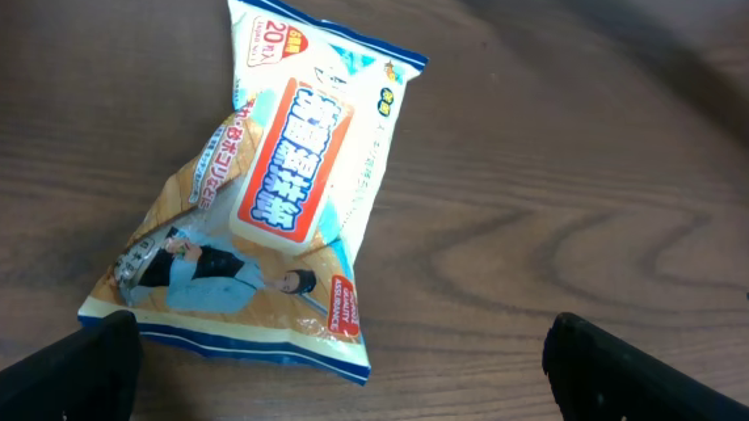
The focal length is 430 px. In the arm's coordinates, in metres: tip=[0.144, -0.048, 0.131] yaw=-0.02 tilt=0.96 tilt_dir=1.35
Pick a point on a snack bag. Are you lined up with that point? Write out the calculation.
Snack bag: at (230, 277)
Going straight down, the gripper lands at: (257, 374)
Gap right in the picture ≈ -0.021 m
Gap up in the picture ≈ 0.040 m
Picture right, in the arm's axes = (cos(yaw), sin(yaw)) = (cos(-0.02), sin(-0.02)) = (1.000, -0.020)
Picture up, in the arm's axes = (-sin(yaw), cos(yaw)) = (0.020, 1.000)
Move = gap right × picture right + gap up × picture up = -0.021 × (1.000, -0.020) + 0.040 × (0.020, 1.000) = (-0.020, 0.040) m
New position = tip + move = (0.144, -0.048) + (-0.020, 0.040) = (0.124, -0.008) m
Distance to move = √((-0.020)² + 0.040²) = 0.045 m
Lined up (within 0.02 m)? 0.045 ≥ 0.02, so no
